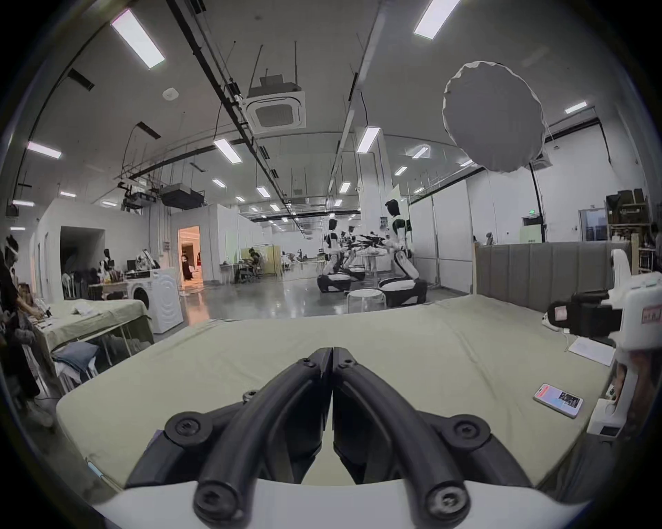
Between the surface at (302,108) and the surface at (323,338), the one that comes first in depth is the surface at (323,338).
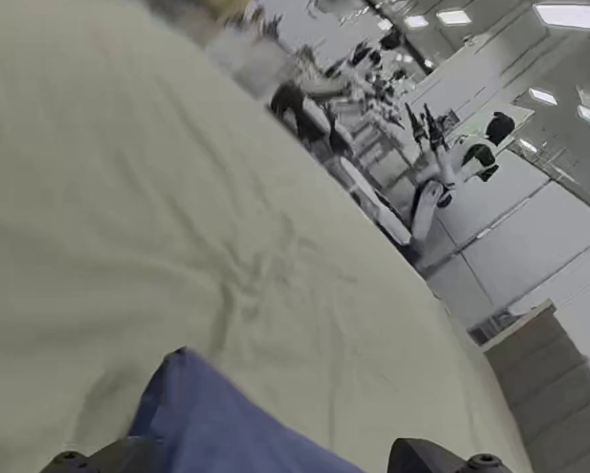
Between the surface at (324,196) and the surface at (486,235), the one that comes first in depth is the surface at (324,196).
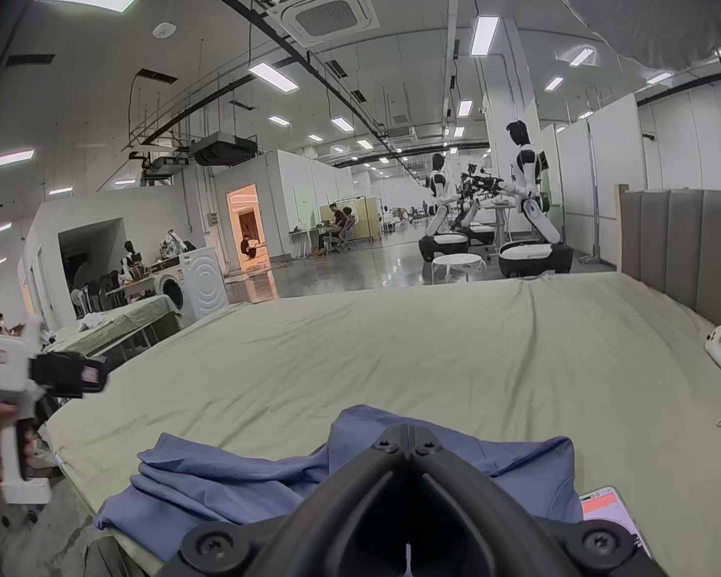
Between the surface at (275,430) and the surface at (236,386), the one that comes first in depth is the surface at (275,430).
